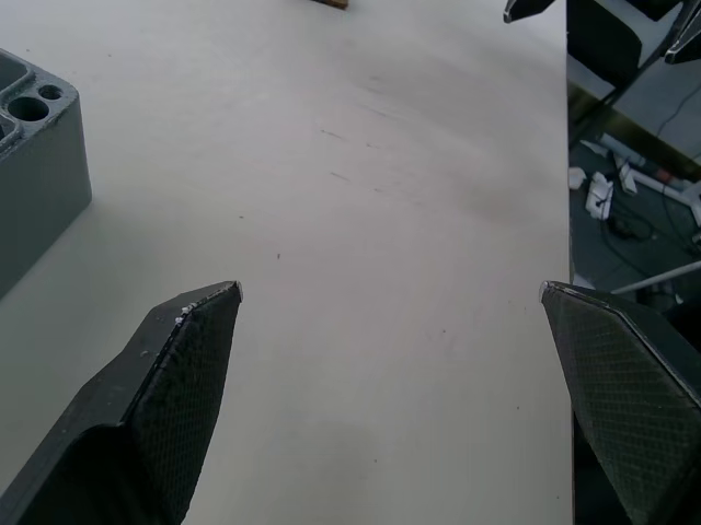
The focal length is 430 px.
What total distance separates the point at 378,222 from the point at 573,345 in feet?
0.334

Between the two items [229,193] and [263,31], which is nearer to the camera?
[229,193]

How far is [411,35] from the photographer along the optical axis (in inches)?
10.71

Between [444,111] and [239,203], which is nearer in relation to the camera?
[239,203]

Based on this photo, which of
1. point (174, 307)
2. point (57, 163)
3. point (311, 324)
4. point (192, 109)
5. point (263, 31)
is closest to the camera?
point (174, 307)

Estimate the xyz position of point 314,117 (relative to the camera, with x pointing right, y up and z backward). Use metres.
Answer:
(-0.017, 0.065, -0.196)

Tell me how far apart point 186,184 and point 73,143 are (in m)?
0.039

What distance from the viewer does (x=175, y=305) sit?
0.077 meters

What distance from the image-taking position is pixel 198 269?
0.443 feet

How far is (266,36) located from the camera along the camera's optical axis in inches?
8.42

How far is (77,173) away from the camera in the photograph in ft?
0.402

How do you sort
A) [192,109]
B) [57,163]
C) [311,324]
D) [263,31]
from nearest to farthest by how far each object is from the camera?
[57,163]
[311,324]
[192,109]
[263,31]

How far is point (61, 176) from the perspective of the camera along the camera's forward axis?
0.116 metres

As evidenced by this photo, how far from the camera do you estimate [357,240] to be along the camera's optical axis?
0.168 meters

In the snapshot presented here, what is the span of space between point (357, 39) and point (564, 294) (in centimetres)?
20.7

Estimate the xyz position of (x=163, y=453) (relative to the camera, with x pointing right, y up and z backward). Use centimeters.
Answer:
(-2.7, -2.8, -6.2)

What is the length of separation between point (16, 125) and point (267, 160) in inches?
3.42

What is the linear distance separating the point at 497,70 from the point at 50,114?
10.85 inches

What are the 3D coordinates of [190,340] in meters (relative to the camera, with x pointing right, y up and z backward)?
(-0.027, -0.013, -0.071)

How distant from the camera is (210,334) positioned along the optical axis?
3.16 inches

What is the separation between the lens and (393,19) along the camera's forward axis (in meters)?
0.274
